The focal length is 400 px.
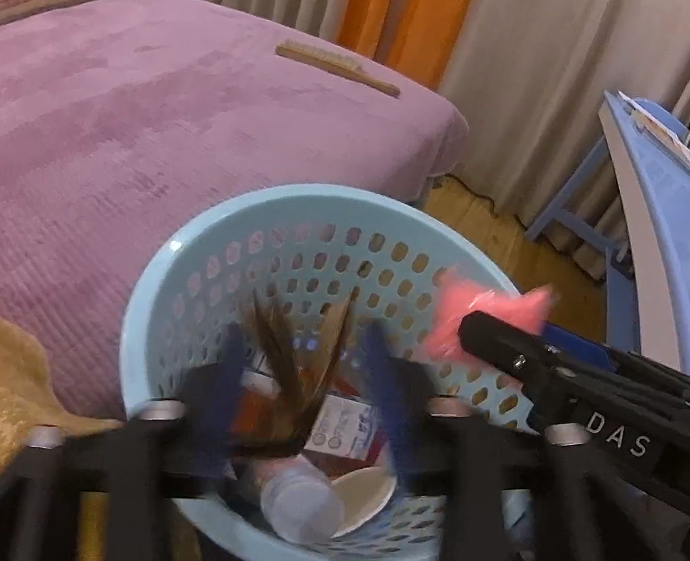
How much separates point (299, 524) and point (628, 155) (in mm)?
873

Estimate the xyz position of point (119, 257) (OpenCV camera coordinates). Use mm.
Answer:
(-242, -20, 383)

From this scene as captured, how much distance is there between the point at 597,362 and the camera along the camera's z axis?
16.4 centimetres

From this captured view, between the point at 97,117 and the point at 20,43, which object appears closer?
the point at 97,117

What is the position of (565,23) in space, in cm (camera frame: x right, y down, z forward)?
(81.6, -87.2, 104.2)

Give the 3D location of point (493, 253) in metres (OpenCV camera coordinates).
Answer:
(0.564, -0.091, 1.441)

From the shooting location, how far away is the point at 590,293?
148.4cm

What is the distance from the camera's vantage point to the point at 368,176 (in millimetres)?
656

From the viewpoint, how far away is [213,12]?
1041 millimetres

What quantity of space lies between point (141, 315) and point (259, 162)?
422 mm

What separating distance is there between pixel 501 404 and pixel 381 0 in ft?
5.283

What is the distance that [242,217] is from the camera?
0.834 feet

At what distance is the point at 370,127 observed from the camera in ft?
2.409

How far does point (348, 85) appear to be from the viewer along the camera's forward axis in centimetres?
84.7

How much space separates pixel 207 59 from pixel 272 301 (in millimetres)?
708

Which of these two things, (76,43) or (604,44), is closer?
(76,43)

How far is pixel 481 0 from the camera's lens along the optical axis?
3.767 feet

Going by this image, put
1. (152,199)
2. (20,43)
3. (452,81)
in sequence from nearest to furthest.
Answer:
(152,199), (20,43), (452,81)

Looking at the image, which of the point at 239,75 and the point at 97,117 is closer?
the point at 97,117

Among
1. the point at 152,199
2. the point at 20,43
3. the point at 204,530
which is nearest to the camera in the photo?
the point at 204,530

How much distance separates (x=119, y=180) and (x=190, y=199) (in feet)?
0.351

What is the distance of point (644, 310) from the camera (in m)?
0.403

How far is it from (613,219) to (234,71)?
4.965 ft
